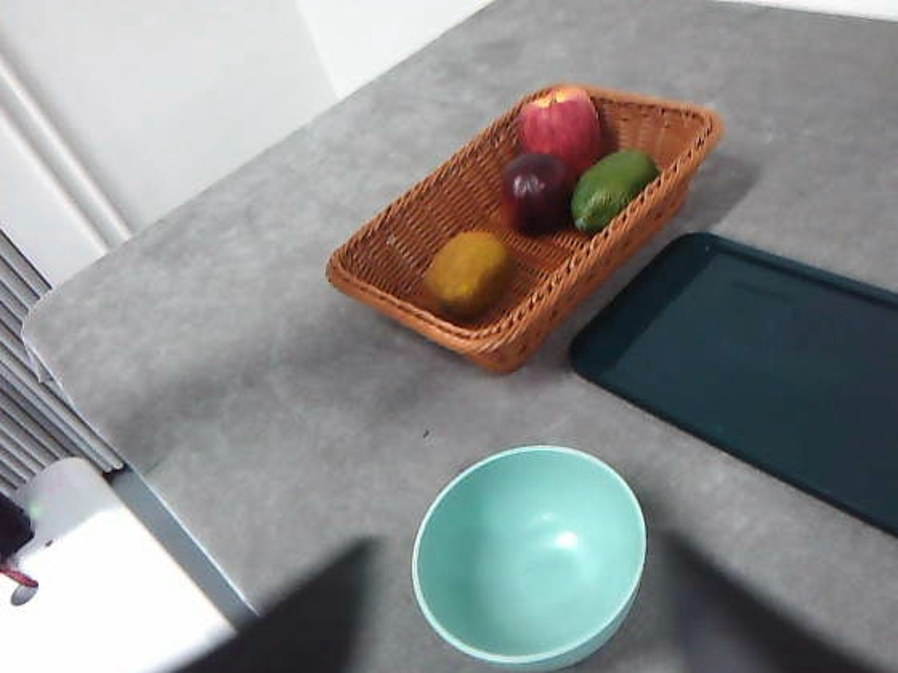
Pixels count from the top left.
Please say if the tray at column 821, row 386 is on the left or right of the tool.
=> Right.
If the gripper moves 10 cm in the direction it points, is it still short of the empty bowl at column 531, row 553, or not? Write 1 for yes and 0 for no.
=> 1
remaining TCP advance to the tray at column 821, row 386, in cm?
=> 30.9 cm.
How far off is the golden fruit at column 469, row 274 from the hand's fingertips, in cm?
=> 40.6 cm.
